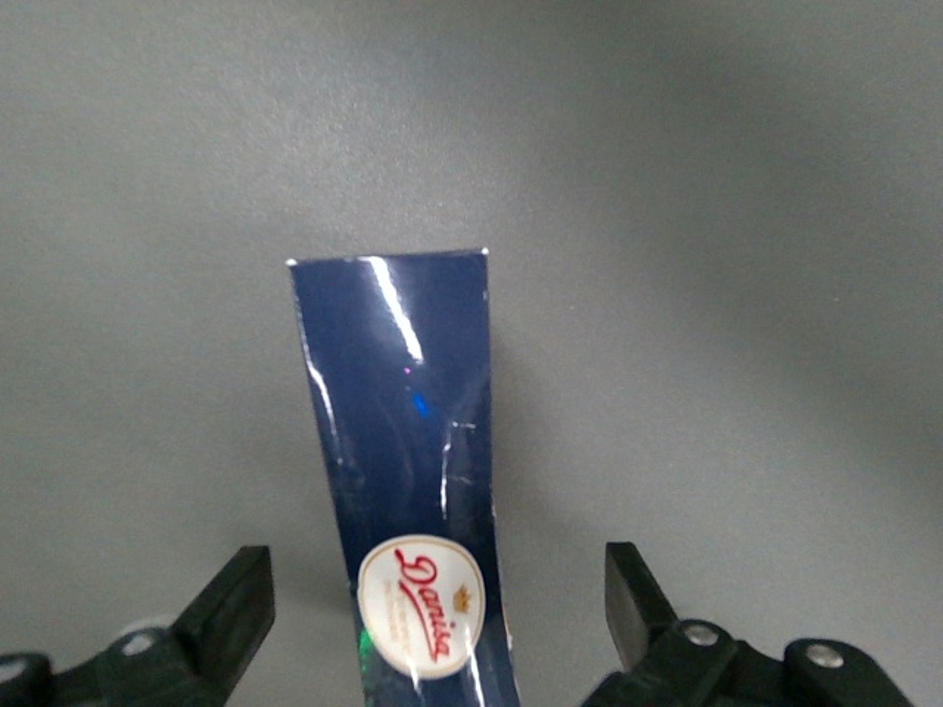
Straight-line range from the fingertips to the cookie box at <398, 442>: 5.7 centimeters.
